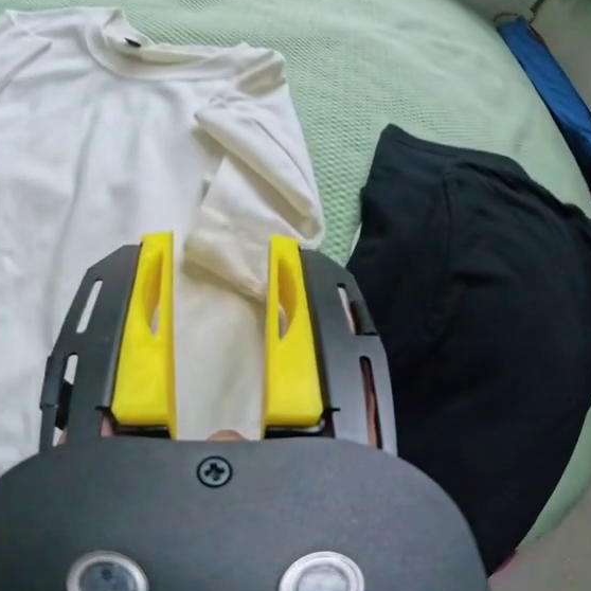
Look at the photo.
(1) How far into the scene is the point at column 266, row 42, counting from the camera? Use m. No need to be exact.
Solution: 0.27 m.
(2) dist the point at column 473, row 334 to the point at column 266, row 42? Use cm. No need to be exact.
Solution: 36 cm.
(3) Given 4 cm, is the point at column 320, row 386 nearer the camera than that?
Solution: Nope.
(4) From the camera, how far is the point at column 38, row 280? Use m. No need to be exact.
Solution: 0.16 m.
